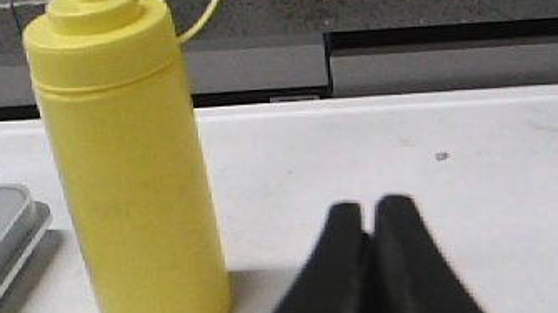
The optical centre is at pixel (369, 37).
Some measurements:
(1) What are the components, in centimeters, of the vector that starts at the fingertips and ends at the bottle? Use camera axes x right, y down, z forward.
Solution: (-11.0, -2.8, 21.1)
